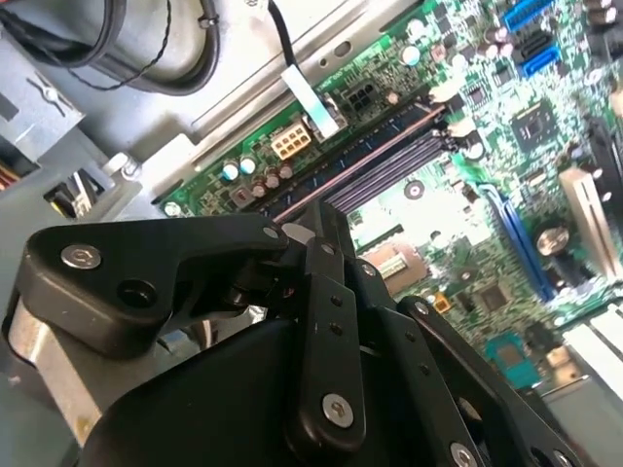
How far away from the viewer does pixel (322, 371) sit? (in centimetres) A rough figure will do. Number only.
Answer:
7
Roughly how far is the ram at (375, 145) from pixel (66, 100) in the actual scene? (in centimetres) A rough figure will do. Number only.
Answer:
13
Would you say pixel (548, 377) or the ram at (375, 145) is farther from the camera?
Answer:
pixel (548, 377)
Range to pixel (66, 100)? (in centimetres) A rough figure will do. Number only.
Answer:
15
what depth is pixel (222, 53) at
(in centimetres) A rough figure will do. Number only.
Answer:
20
